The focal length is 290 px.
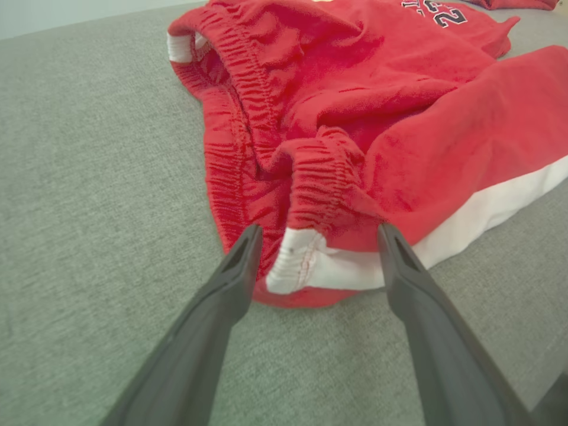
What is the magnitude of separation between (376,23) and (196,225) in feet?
0.632

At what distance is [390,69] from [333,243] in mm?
146

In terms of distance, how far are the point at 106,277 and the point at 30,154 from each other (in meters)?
0.091

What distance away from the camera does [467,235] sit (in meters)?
0.142

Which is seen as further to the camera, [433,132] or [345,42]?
[345,42]

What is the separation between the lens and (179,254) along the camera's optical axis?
13.2 cm

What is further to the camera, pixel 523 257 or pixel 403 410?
pixel 523 257

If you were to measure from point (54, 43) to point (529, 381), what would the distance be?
0.392 metres

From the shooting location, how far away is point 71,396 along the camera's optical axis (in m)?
0.103

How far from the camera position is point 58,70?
0.216m

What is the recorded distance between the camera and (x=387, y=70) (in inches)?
7.58

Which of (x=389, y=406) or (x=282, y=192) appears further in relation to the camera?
(x=282, y=192)

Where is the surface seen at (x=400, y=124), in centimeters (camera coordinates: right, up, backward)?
(6.1, 4.6, -14.4)

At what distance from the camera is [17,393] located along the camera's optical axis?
103 mm

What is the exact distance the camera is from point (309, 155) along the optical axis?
0.110 m

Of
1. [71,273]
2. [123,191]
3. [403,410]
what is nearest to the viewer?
[403,410]

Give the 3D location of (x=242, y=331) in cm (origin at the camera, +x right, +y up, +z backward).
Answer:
(-1.6, -4.8, -11.5)

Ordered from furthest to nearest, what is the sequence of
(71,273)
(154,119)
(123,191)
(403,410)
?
(154,119), (123,191), (71,273), (403,410)

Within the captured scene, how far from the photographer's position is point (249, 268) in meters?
0.093

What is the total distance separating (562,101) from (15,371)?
1.146 ft

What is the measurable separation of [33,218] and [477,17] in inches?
14.58

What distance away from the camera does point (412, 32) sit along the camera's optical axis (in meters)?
0.209

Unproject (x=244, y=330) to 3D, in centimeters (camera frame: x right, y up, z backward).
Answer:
(-1.6, -4.7, -11.5)
